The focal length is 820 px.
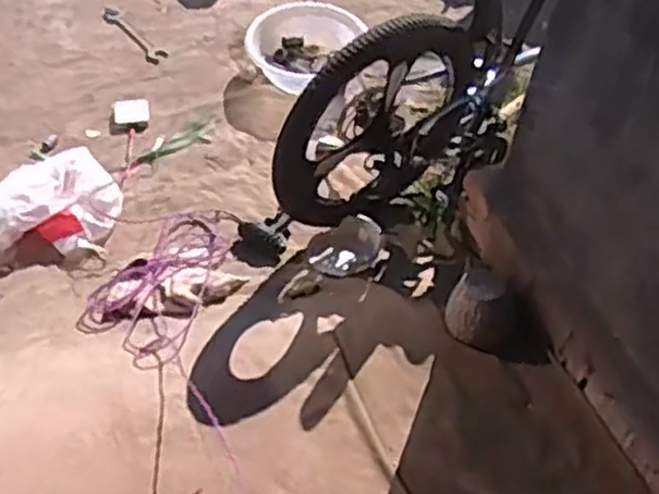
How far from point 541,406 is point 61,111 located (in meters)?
1.38

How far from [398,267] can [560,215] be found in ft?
1.42

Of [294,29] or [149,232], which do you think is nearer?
[149,232]

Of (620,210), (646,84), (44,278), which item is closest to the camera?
(646,84)

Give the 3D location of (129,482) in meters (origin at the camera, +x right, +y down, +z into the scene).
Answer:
(-0.342, 0.402, 1.403)

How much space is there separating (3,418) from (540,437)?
975 mm

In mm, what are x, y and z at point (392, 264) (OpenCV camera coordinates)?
(142, 40, 1829)

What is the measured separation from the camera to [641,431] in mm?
1392

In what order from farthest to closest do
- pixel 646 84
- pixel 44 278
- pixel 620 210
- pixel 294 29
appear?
pixel 294 29 > pixel 44 278 > pixel 620 210 > pixel 646 84

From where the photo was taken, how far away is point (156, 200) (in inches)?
76.58

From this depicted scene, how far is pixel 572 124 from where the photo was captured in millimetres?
1415

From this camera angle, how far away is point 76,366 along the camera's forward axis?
62.77 inches

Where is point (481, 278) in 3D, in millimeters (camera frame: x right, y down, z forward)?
(295, 60, 1574)

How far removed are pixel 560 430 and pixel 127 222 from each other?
3.413 ft

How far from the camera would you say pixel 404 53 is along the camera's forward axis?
1.62m

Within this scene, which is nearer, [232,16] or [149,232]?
[149,232]

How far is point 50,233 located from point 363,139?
2.394 feet

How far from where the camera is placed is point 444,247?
1.87m

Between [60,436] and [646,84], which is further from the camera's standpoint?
[60,436]

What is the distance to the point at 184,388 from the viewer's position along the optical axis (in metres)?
1.54

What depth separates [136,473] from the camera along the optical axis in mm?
1413

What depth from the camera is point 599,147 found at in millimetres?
1362

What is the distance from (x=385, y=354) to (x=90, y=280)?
26.22 inches
